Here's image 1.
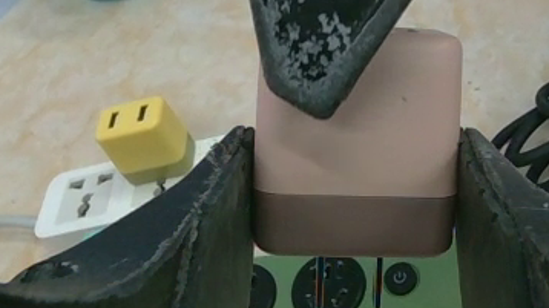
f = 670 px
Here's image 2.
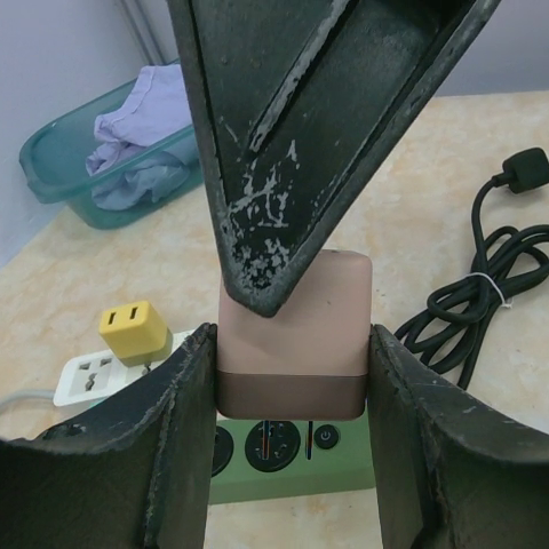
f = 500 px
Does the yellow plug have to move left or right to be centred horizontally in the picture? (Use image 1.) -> Right
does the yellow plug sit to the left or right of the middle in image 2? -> Left
